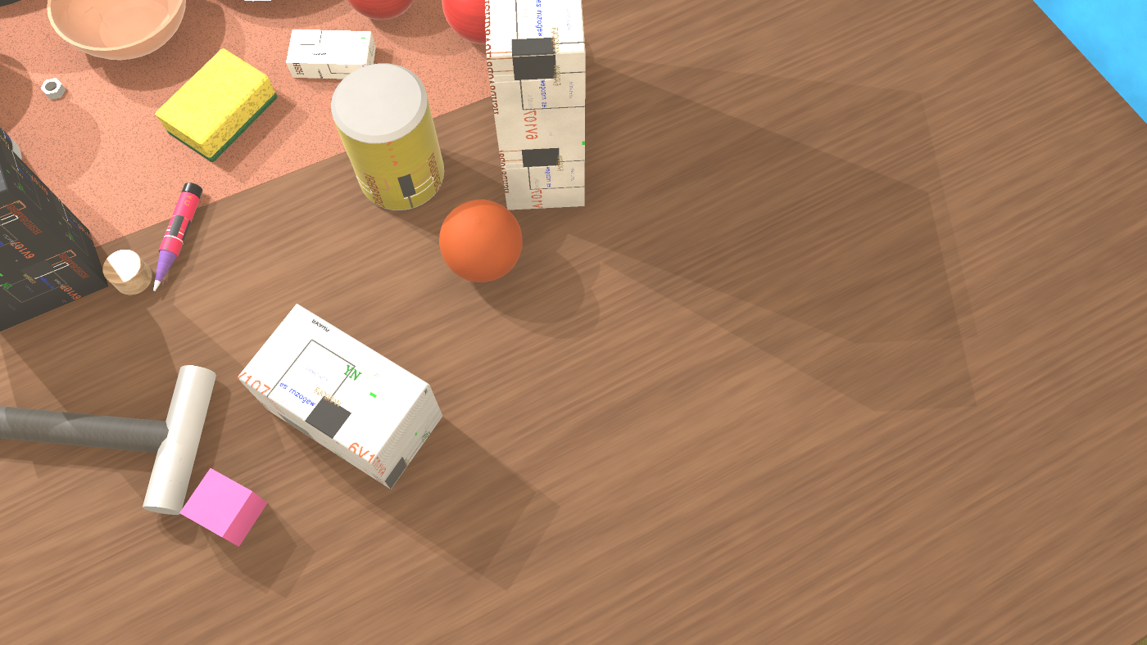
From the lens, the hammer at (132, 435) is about 732 mm away.
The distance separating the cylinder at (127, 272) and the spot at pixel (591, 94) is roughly 422 mm.
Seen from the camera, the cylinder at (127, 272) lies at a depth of 788 mm.
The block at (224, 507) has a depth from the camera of 698 mm.
